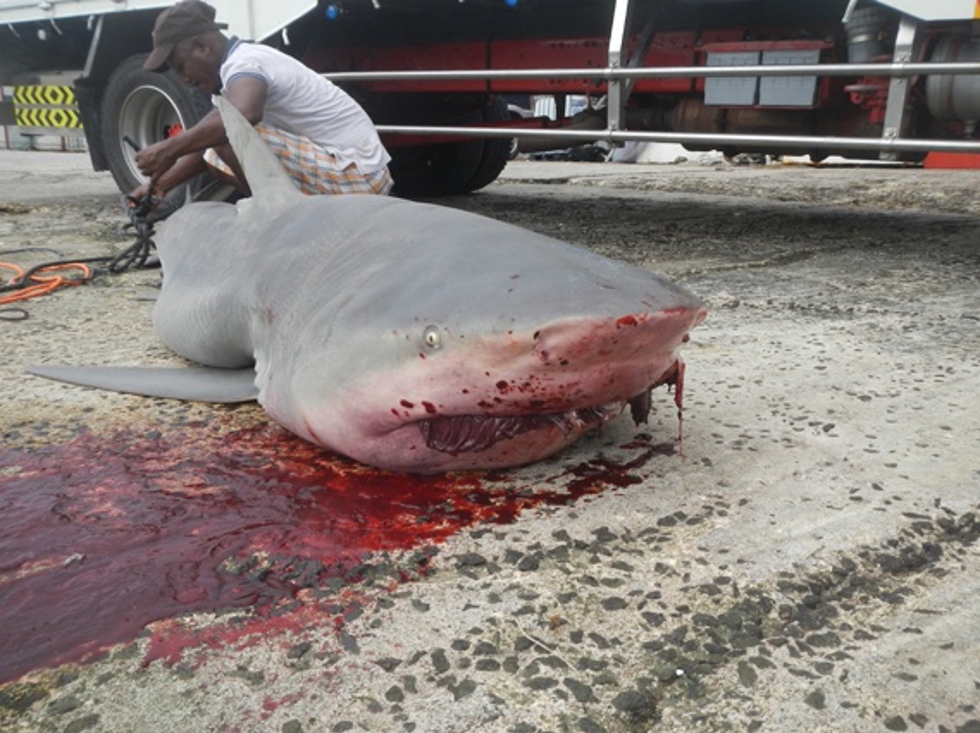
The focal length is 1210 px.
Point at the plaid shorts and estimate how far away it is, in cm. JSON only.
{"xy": [316, 166], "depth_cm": 338.3}
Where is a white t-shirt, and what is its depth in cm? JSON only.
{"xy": [307, 104], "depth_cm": 336.9}
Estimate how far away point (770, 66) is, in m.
3.601
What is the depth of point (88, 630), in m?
1.618
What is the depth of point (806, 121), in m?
3.930
